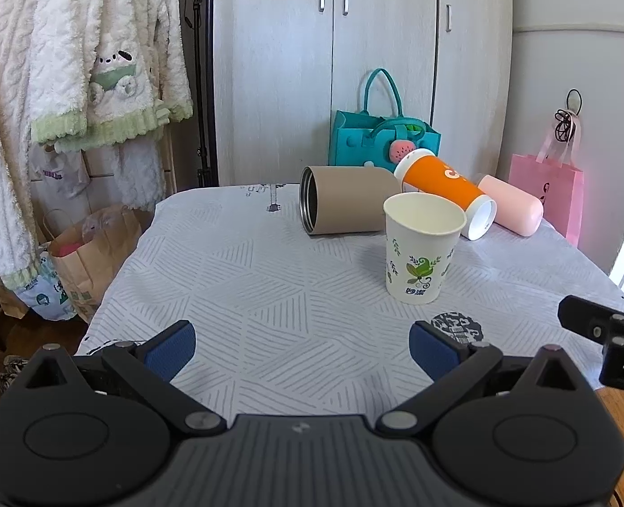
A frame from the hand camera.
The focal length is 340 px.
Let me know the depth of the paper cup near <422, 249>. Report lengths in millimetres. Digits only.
245
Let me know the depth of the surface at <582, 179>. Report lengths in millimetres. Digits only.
687
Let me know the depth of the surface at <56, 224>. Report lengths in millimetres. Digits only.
1053
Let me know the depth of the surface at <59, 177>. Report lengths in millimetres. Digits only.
910
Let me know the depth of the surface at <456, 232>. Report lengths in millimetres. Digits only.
236
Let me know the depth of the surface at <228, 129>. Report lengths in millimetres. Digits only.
922
